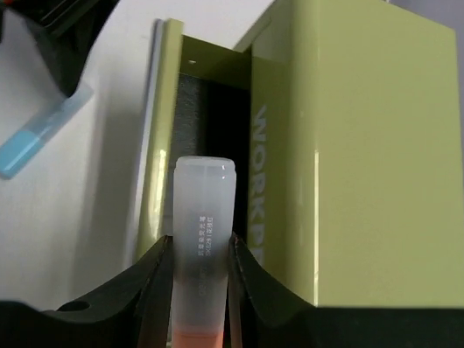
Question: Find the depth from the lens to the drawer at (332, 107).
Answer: Looks like 202 mm.

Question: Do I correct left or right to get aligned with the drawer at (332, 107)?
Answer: Looks like right.

